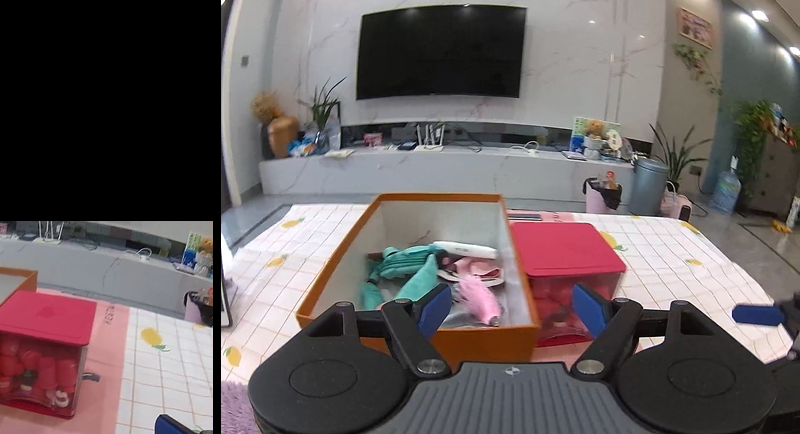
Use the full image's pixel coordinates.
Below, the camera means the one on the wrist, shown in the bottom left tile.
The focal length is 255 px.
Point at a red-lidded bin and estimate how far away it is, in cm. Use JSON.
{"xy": [44, 319], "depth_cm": 28.8}
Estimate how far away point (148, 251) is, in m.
1.798
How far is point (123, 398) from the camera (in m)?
0.365
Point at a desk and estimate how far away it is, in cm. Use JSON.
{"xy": [196, 371], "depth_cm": 44.2}
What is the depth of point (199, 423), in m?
0.330
